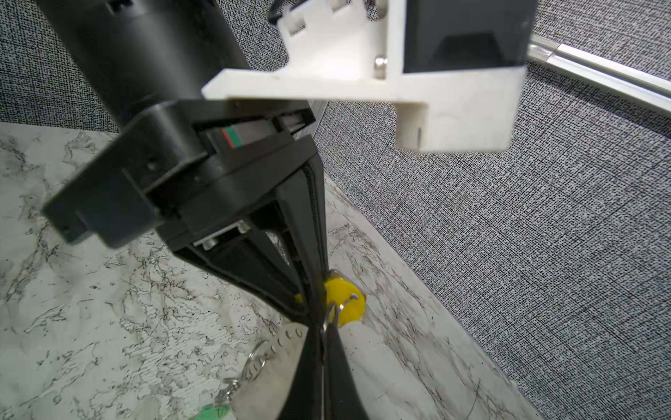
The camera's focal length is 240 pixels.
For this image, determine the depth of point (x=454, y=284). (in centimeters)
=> 58.5 cm
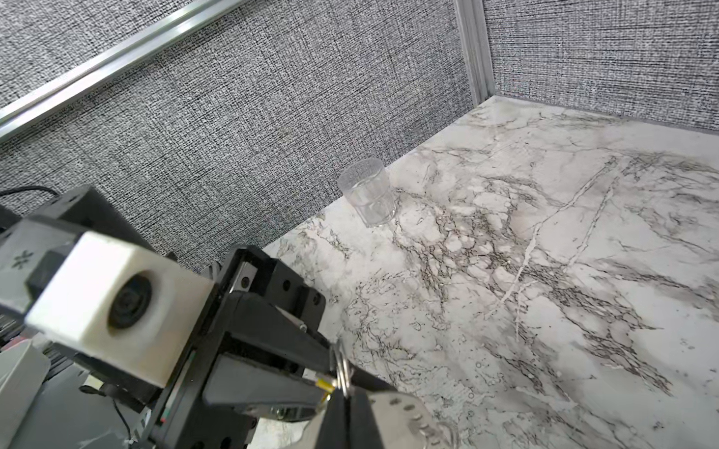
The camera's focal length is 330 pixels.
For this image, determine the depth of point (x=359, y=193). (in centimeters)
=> 54.9 cm
